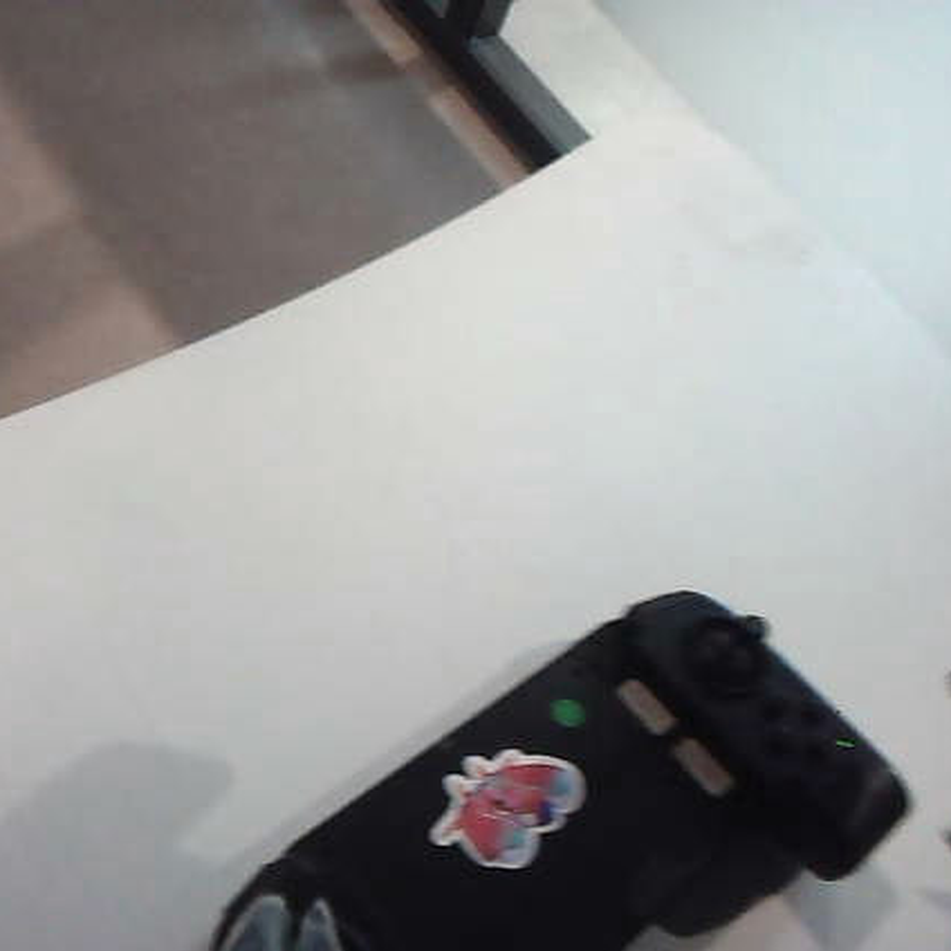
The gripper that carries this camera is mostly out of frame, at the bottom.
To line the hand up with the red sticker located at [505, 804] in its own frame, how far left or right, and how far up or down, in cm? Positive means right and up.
4.3, -14.1
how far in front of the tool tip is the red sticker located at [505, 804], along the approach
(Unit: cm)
16.8
